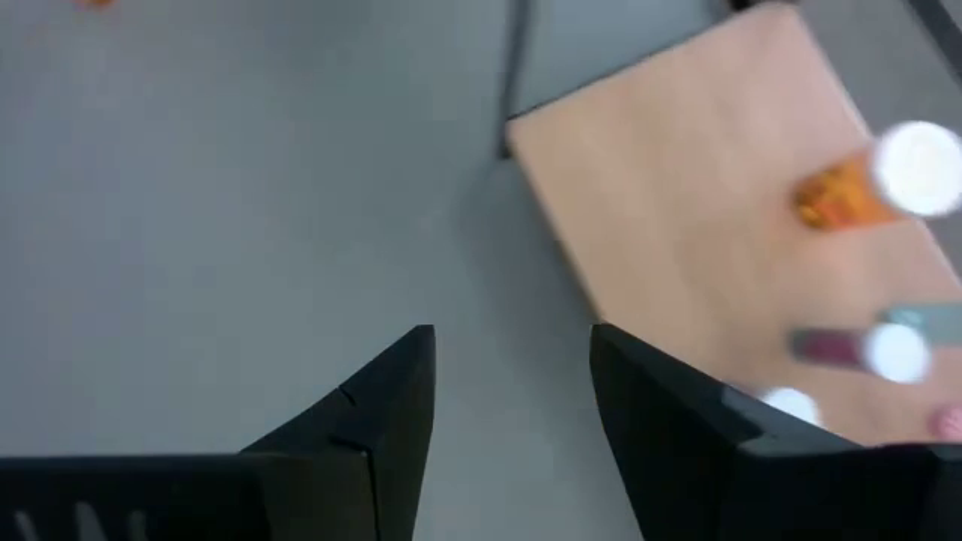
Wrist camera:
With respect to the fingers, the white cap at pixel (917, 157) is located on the right.
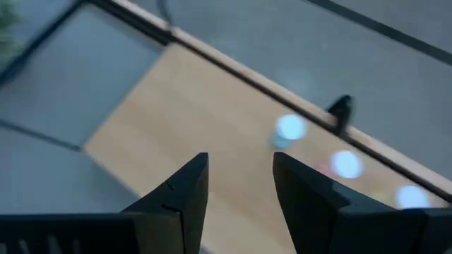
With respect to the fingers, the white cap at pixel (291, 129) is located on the right.
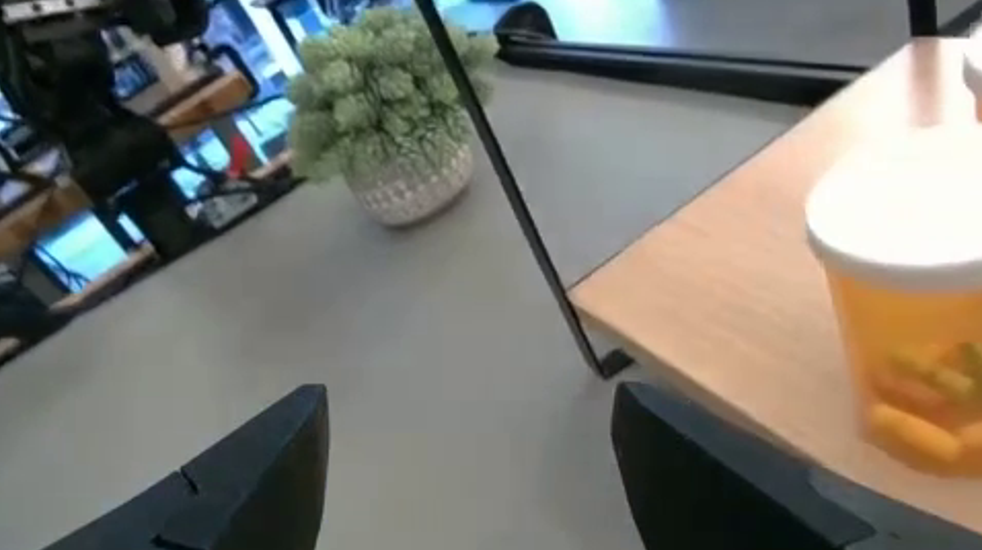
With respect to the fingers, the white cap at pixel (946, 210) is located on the right.
